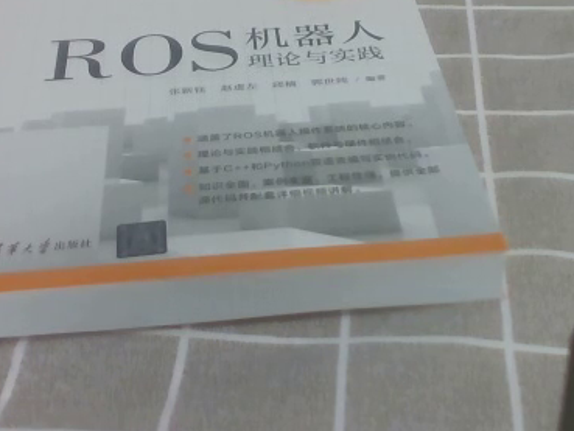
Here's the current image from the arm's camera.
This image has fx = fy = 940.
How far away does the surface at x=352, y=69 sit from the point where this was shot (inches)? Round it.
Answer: 14 in
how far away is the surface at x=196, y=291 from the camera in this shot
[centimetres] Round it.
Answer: 27 cm
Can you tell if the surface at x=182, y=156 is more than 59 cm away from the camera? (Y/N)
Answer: N
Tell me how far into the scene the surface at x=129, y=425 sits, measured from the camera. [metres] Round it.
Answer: 0.26 m
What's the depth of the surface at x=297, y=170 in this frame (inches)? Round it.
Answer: 12 in
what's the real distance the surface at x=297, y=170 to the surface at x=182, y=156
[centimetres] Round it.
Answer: 4 cm
